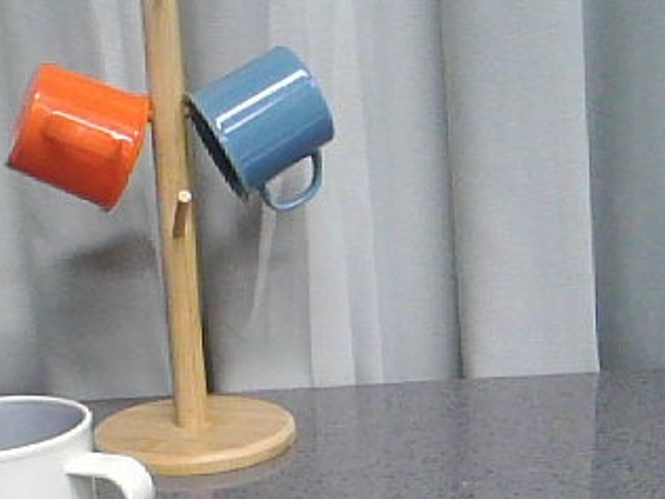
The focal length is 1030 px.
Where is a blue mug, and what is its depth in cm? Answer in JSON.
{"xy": [264, 118], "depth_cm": 61.9}
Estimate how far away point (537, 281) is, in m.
0.743
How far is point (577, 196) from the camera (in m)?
0.725
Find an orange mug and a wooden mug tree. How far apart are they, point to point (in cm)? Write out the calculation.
Orange mug: pixel (81, 127), depth ≈ 62.6 cm
Wooden mug tree: pixel (198, 432), depth ≈ 65.9 cm
Difference across the image ≈ 20.0 cm
Depth difference = 65.9 - 62.6 = 3.3 cm
Distance = √(difference across the image² + depth difference²) = √(20.0² + 3.3²) = 20.3 cm
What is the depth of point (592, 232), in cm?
74.4
